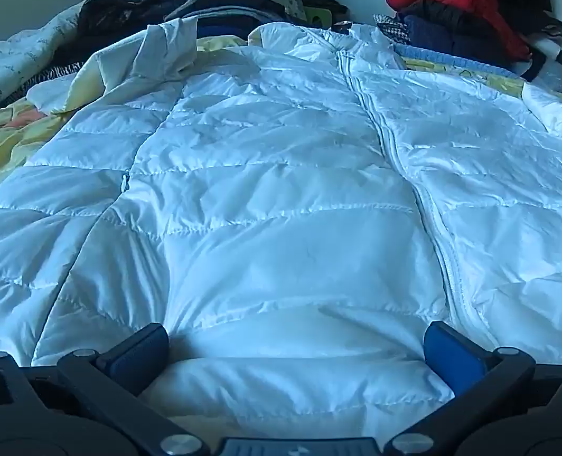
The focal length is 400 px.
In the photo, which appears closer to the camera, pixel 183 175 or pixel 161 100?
pixel 183 175

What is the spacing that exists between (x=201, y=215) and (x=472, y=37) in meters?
1.660

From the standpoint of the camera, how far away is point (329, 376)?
0.124 metres

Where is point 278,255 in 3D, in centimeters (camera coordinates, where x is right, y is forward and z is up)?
(-0.1, 16.9, -1.2)

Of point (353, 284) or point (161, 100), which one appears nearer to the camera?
point (353, 284)

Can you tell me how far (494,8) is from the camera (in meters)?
1.348

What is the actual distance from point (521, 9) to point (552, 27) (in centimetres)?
26.9

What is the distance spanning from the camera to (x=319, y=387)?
0.397 feet

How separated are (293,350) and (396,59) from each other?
542 mm

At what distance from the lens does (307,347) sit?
0.135 metres

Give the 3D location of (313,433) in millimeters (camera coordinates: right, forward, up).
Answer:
(9, 108, -62)

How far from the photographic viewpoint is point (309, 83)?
0.432 m

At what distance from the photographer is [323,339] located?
0.137m

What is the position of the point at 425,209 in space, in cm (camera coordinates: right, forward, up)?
(8.0, 20.9, 1.1)

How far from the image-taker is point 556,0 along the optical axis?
4.923ft

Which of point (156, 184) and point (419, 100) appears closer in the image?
point (156, 184)

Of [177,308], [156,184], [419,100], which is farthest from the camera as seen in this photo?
[419,100]

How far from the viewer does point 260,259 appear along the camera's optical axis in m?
0.168

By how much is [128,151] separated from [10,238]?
0.112 meters

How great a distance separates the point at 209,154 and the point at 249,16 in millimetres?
594

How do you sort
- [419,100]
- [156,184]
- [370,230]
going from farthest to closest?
[419,100] > [156,184] > [370,230]

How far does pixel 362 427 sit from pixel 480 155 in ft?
0.792

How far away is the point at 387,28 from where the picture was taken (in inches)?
62.25
